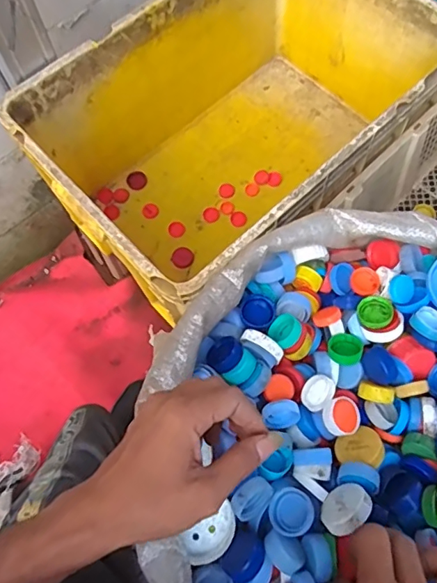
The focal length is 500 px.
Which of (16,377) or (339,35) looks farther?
(16,377)

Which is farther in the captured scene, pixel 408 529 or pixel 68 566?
pixel 408 529

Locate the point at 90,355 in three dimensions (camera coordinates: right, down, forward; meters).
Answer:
(-0.342, 0.168, 1.377)

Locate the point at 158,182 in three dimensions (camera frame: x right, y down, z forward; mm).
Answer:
(-122, -223, 1019)

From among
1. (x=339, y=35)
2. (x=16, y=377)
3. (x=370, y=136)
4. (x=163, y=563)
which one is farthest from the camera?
(x=16, y=377)

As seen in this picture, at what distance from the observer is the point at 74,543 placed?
0.299m

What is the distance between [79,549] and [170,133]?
88.4cm

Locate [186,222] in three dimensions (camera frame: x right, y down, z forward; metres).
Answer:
(-0.063, -0.137, 0.987)

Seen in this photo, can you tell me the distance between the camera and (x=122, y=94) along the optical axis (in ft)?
2.863

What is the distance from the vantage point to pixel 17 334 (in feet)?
4.544

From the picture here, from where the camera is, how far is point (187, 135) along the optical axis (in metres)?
1.052

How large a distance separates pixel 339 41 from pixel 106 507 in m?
0.923

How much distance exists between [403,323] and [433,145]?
1.962 ft

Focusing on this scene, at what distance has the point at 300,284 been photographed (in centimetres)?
47.9

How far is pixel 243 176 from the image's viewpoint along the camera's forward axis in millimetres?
1005

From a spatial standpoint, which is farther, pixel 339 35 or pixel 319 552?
pixel 339 35

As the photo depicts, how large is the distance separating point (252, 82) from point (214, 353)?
0.831m

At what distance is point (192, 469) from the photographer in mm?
313

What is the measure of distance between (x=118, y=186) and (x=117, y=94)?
0.209 meters

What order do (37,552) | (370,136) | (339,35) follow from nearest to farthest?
(37,552) < (370,136) < (339,35)

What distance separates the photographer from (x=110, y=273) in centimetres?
141.3

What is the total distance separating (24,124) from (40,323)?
71.4 cm

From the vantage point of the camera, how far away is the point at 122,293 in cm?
139.2
